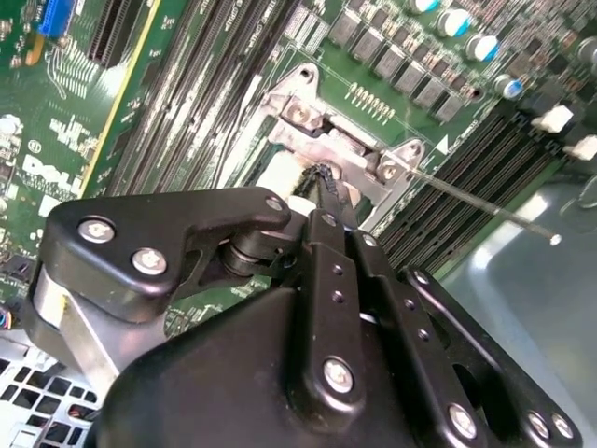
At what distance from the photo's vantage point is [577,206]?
0.514 ft

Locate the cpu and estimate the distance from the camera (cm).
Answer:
[281,172], 15.7 cm

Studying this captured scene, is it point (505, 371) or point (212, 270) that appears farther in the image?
point (212, 270)

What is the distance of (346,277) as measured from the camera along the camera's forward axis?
0.095 m

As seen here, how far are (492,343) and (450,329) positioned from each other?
0.040ft

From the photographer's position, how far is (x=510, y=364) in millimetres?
99

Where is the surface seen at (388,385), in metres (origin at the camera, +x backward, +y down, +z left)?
(-0.078, 0.035, -0.019)

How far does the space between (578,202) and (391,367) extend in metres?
0.130

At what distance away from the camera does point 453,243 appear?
0.186 meters

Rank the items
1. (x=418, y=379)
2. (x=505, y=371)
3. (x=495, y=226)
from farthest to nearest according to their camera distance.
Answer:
(x=495, y=226), (x=505, y=371), (x=418, y=379)

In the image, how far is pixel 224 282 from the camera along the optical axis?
0.394ft

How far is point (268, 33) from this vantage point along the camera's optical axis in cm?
13.6

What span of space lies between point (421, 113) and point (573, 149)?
62mm

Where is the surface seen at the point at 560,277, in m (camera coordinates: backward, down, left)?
(-0.149, 0.023, -0.107)

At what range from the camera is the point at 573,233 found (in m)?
0.153

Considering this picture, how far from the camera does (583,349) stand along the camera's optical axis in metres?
0.129

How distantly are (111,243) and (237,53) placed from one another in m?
0.097

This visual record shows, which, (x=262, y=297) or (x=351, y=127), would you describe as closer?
(x=262, y=297)
